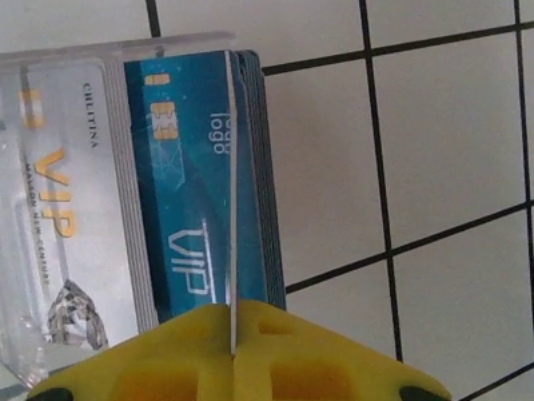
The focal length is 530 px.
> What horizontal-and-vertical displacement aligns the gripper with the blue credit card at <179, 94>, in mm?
Left by 13 millimetres and up by 17 millimetres.
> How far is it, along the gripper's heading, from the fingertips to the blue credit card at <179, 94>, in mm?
Approximately 69 millimetres.
